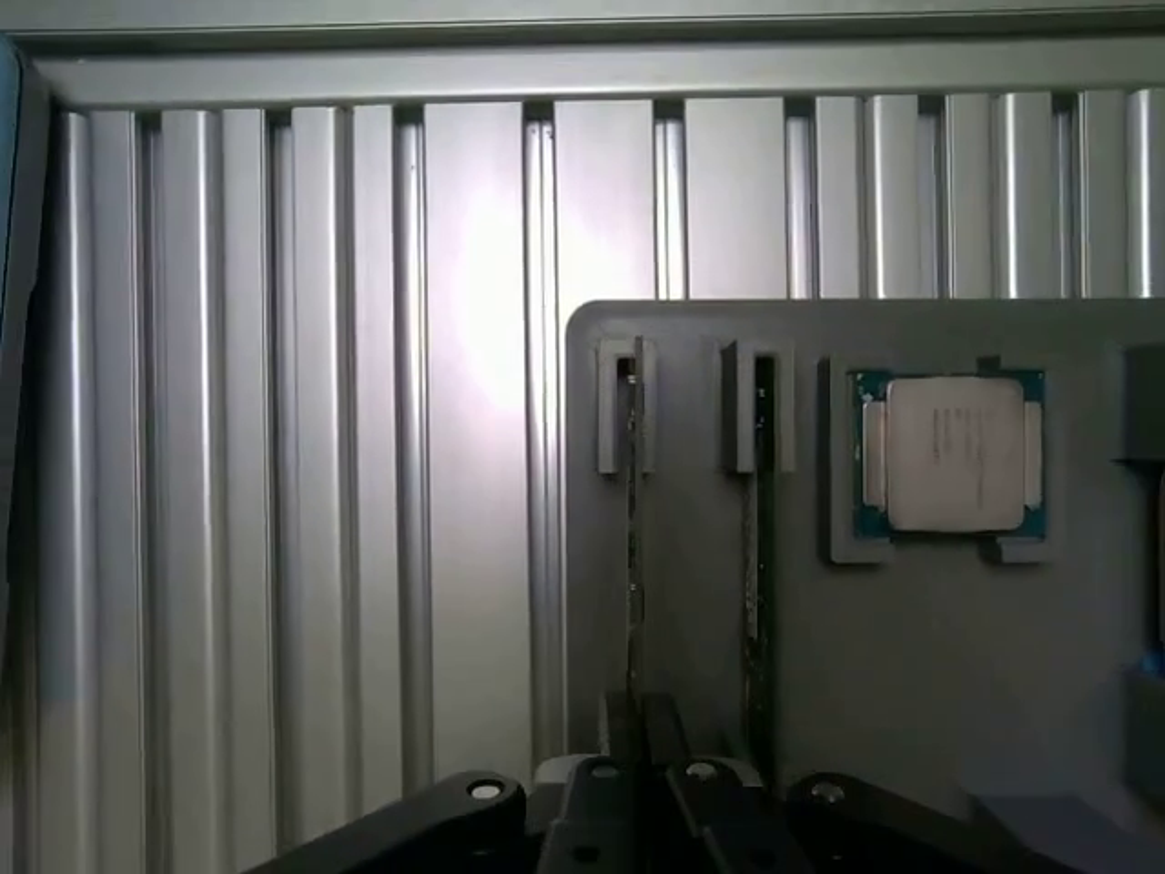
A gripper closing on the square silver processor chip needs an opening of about 4.0 cm.
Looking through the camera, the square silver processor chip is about 19.3 cm away.
